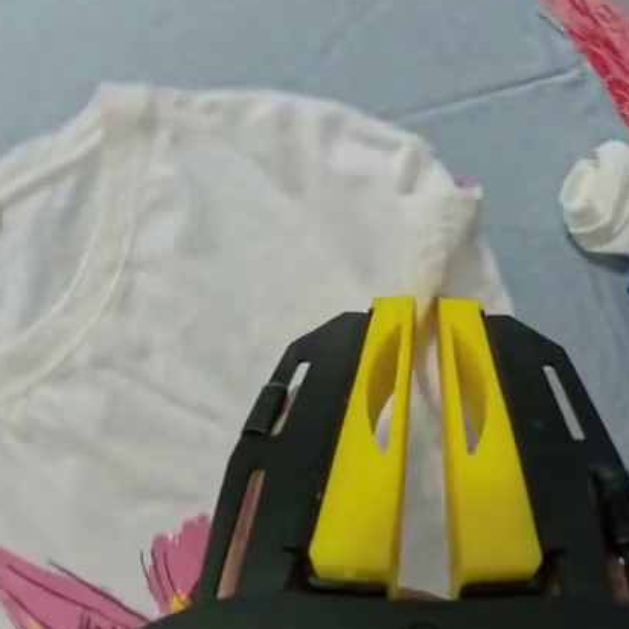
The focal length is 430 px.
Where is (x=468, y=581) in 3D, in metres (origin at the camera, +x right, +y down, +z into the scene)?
(0.022, 0.043, 0.057)

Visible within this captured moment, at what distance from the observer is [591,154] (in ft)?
0.984

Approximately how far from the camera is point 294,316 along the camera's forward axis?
221mm

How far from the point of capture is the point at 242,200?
22.6cm

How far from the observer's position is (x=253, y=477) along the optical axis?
7.9 cm

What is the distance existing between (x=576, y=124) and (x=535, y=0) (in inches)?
6.44

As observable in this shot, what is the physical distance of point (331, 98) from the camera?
0.257 m

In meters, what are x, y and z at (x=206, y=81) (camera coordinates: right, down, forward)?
(-0.073, -0.140, 0.242)

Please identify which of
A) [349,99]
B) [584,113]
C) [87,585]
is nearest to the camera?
[87,585]

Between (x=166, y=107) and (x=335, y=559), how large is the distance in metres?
0.240

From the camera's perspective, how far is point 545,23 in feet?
1.068

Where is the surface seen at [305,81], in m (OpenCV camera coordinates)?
(-0.012, -0.149, 0.256)

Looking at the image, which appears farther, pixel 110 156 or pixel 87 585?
pixel 110 156

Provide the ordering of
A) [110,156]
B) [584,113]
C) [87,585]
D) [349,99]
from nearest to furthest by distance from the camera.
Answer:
[87,585], [110,156], [349,99], [584,113]

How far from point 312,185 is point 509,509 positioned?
203 mm

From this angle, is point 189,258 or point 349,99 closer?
point 189,258

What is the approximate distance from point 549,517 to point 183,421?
0.176 metres

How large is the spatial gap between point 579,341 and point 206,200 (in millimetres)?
258

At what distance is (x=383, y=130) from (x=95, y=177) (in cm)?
16.4

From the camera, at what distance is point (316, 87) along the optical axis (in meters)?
0.257

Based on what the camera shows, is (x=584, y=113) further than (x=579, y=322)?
Yes

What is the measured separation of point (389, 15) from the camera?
283mm

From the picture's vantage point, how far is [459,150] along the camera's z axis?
0.886 feet
